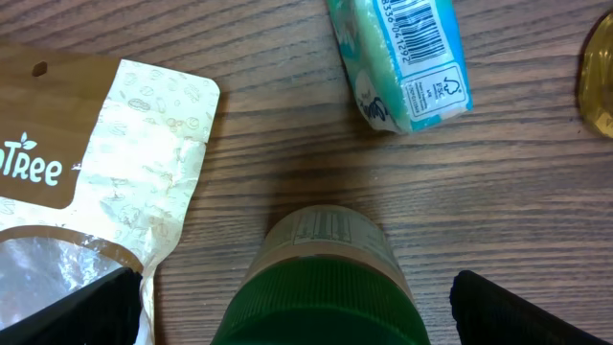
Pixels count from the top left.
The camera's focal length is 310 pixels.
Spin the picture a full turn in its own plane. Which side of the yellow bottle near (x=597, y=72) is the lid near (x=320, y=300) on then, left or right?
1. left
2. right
1. left
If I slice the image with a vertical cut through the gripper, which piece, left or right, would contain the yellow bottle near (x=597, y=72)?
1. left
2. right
2. right
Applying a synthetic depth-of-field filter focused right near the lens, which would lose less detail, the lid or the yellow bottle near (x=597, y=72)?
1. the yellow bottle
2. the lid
2. the lid
